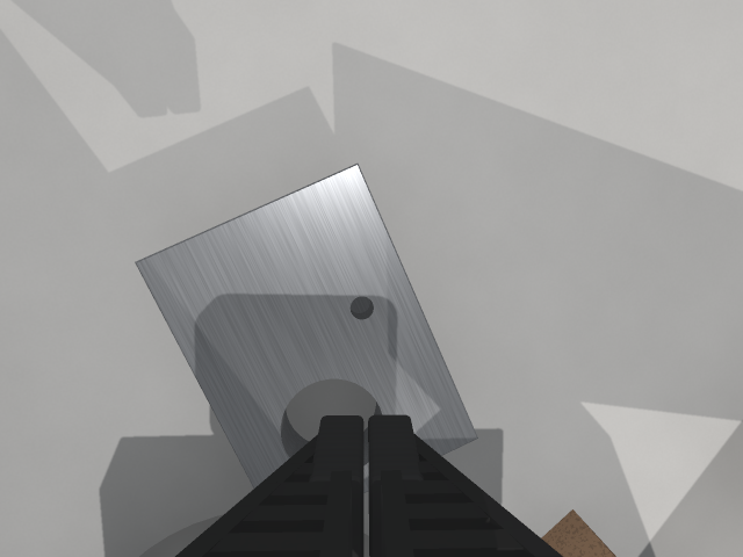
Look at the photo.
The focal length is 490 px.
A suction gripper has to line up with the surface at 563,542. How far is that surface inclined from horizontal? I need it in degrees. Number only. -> 90
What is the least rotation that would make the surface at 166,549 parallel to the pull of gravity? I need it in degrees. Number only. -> 1
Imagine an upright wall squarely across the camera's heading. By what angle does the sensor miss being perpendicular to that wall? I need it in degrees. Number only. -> 9
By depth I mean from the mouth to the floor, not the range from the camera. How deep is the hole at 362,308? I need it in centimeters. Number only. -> 1
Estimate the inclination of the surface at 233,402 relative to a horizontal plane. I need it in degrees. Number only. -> 0
